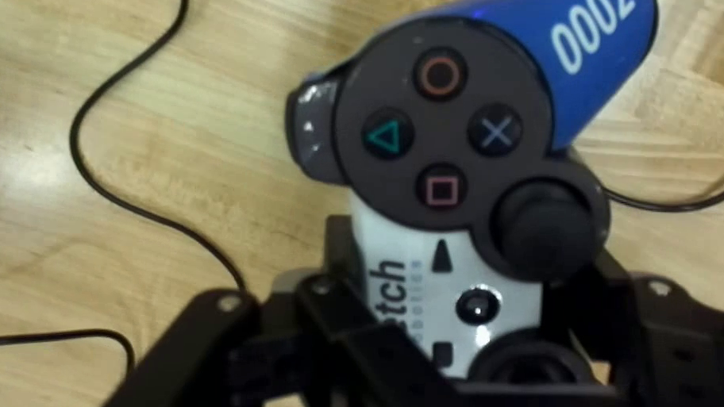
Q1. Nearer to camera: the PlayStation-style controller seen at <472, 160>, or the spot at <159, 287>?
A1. PlayStation-style controller seen at <472, 160>

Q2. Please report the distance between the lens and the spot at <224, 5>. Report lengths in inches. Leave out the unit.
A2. 9.2

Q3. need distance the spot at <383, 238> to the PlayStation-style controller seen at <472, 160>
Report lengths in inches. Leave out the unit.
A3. 1.1

